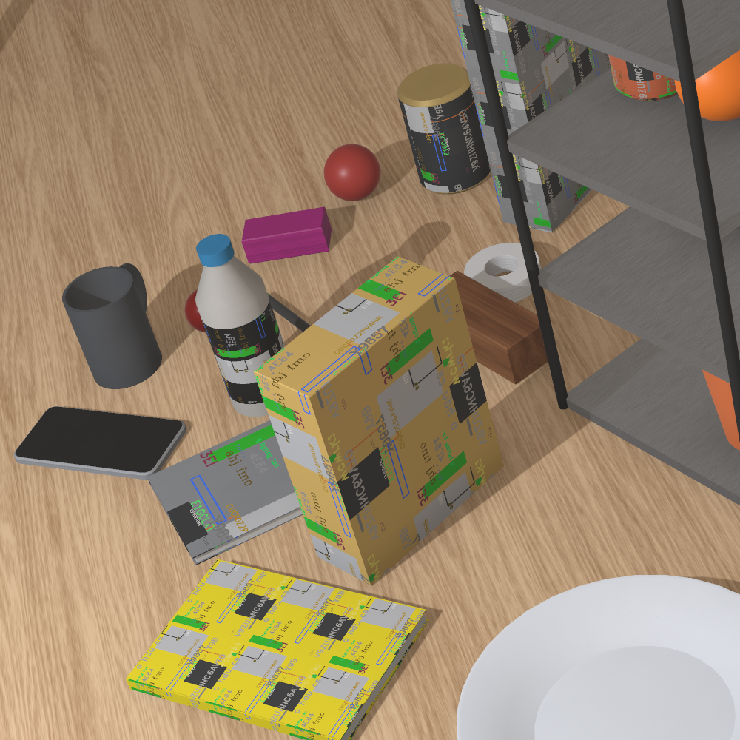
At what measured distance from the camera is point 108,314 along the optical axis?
1861 mm

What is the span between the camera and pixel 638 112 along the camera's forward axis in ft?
5.136

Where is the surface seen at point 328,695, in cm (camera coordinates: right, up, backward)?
(-3.1, -24.2, -153.4)

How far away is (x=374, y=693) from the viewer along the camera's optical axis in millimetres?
1534

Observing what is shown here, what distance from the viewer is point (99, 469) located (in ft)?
5.957

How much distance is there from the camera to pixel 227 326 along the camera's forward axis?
69.69 inches

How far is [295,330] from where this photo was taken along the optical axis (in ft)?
6.299

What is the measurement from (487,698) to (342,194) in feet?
2.294

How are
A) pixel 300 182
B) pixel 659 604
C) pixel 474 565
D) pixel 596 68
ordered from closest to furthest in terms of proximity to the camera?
pixel 659 604 → pixel 474 565 → pixel 596 68 → pixel 300 182

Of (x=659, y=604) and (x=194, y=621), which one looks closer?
(x=659, y=604)

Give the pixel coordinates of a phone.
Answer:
[101,442]

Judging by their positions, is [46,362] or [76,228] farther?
[76,228]

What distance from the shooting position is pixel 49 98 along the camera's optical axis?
238.5cm

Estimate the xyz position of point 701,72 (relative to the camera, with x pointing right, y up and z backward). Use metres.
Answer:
(0.218, 0.195, -1.357)

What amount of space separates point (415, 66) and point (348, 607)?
2.712 feet

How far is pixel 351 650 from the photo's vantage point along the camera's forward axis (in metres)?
1.565

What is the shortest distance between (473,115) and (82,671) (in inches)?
27.07

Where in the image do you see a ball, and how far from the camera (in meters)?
(351, 172), 2.027 meters

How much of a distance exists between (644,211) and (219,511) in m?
0.471
